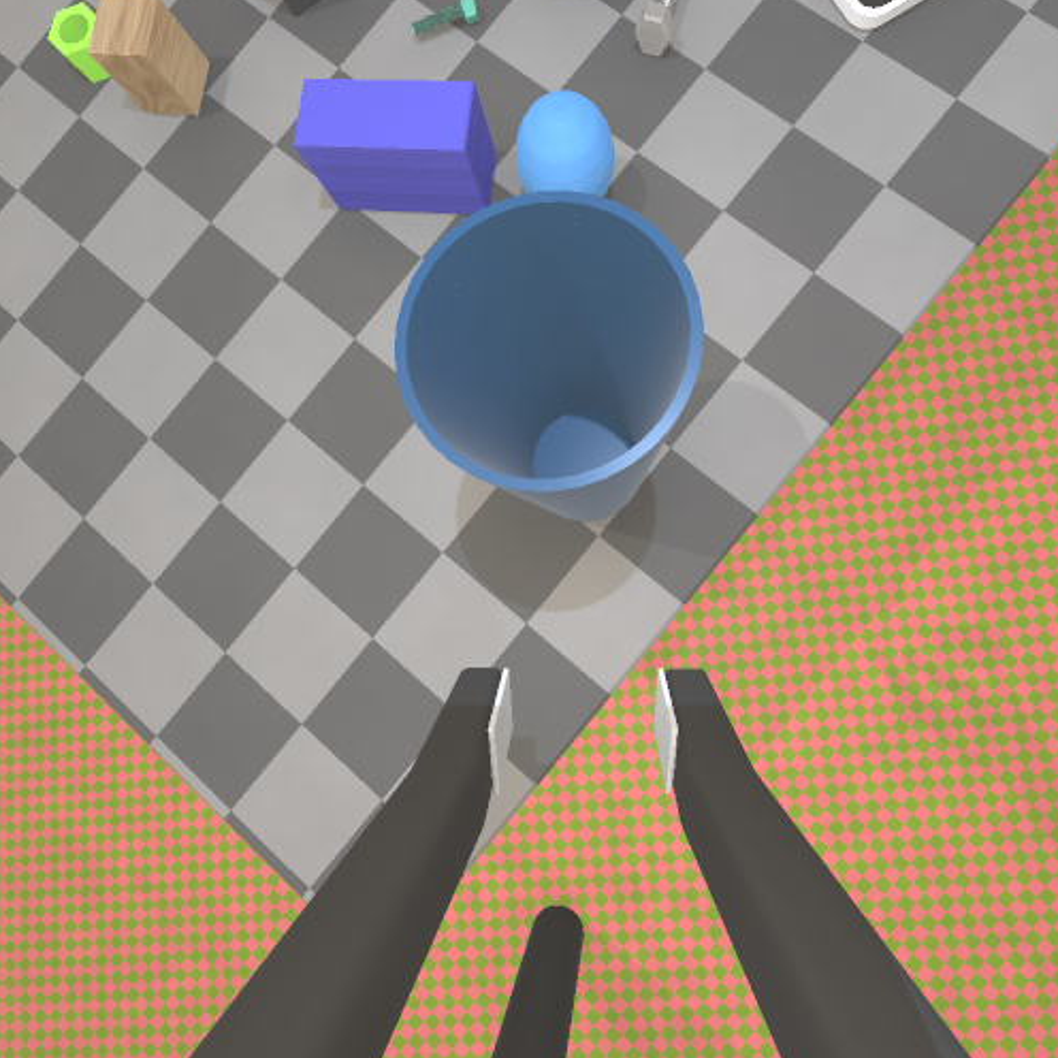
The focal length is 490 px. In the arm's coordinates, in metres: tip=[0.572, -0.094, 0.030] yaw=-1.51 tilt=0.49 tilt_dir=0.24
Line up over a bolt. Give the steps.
Bolt: pixel (658, 15)
Where the gripper would land: (609, 649)
Offset right in the picture ≈ 0.023 m
Offset up in the picture ≈ 0.284 m
Picture right, in the arm's axes = (cos(yaw), sin(yaw)) = (cos(-1.51), sin(-1.51)) = (0.061, -0.998)
Picture up, in the arm's axes = (-sin(yaw), cos(yaw)) = (0.998, 0.061)
Move = offset right · picture right + offset up · picture up = 0.023 · (0.061, -0.998) + 0.284 · (0.998, 0.061) = (0.285, -0.006) m
Goal = tip + move = (0.572, -0.094) + (0.285, -0.006) = (0.857, -0.100) m
Length of the move = √(0.285² + (-0.006)²) = 0.285 m
Lined up before moving (within 0.02 m)? 0.285 ≥ 0.02, so no
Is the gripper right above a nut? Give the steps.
Nut: pixel (75, 39)
Where the gripper would land: (609, 649)
Offset right in the picture ≈ -0.279 m
Offset up in the picture ≈ 0.315 m
Picture right, in the arm's axes = (cos(yaw), sin(yaw)) = (cos(-1.51), sin(-1.51)) = (0.061, -0.998)
Picture up, in the arm's axes = (-sin(yaw), cos(yaw)) = (0.998, 0.061)
Move = offset right · picture right + offset up · picture up = -0.279 · (0.061, -0.998) + 0.315 · (0.998, 0.061) = (0.297, 0.298) m
Goal = tip + move = (0.572, -0.094) + (0.297, 0.298) = (0.869, 0.204) m
Length of the move = √(0.297² + 0.298²) = 0.421 m
Lined up (within 0.02 m)? 0.421 ≥ 0.02, so no
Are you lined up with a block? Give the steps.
Block: pixel (397, 143)
Where the gripper would land: (609, 649)
Offset right in the picture ≈ -0.086 m
Offset up in the picture ≈ 0.212 m
Picture right, in the arm's axes = (cos(yaw), sin(yaw)) = (cos(-1.51), sin(-1.51)) = (0.061, -0.998)
Picture up, in the arm's axes = (-sin(yaw), cos(yaw)) = (0.998, 0.061)
Move = offset right · picture right + offset up · picture up = -0.086 · (0.061, -0.998) + 0.212 · (0.998, 0.061) = (0.206, 0.099) m
Goal = tip + move = (0.572, -0.094) + (0.206, 0.099) = (0.778, 0.005) m
Length of the move = √(0.206² + 0.099²) = 0.229 m
Lined up (within 0.02 m)? 0.229 ≥ 0.02, so no
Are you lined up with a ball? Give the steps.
Ball: pixel (564, 146)
Where the gripper would land: (609, 649)
Offset right in the picture ≈ -0.016 m
Offset up in the picture ≈ 0.201 m
Picture right, in the arm's axes = (cos(yaw), sin(yaw)) = (cos(-1.51), sin(-1.51)) = (0.061, -0.998)
Picture up, in the arm's axes = (-sin(yaw), cos(yaw)) = (0.998, 0.061)
Move = offset right · picture right + offset up · picture up = -0.016 · (0.061, -0.998) + 0.201 · (0.998, 0.061) = (0.200, 0.028) m
Goal = tip + move = (0.572, -0.094) + (0.200, 0.028) = (0.772, -0.066) m
Length of the move = √(0.200² + 0.028²) = 0.202 m
Lined up (within 0.02 m)? 0.202 ≥ 0.02, so no
